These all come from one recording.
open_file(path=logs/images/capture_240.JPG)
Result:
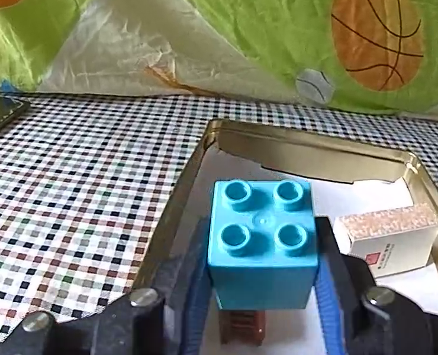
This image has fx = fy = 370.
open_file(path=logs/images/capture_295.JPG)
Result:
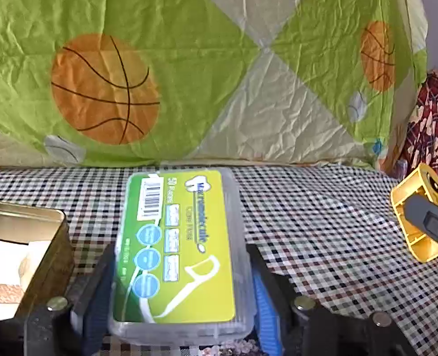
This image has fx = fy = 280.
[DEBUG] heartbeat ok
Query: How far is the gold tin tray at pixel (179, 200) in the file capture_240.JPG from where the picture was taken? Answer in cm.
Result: Approx. 25.2cm
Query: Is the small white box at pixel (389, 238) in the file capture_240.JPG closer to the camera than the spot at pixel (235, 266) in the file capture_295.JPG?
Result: No
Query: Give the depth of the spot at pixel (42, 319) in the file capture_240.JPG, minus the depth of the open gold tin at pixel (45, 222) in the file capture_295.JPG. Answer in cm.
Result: -12.8cm
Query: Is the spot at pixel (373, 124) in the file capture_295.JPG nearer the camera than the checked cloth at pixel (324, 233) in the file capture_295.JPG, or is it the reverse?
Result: The checked cloth at pixel (324, 233) in the file capture_295.JPG
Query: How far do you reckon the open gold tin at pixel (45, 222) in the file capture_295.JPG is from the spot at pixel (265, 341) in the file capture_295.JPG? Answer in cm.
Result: Approx. 20.8cm
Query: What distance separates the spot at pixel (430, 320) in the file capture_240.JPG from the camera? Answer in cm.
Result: Approx. 7.1cm
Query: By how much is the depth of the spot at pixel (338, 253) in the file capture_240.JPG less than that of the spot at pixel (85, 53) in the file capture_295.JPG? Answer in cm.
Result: 20.9cm
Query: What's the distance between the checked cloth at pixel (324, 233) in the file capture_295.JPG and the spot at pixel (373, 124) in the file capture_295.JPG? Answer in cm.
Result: Approx. 36.2cm
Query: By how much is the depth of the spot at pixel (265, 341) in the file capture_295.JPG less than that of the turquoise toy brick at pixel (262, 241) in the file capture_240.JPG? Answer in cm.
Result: 2.3cm
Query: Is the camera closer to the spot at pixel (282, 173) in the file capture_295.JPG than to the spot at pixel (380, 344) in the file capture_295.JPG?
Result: No
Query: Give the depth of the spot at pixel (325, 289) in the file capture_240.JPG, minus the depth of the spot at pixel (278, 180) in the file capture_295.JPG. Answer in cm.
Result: -35.8cm
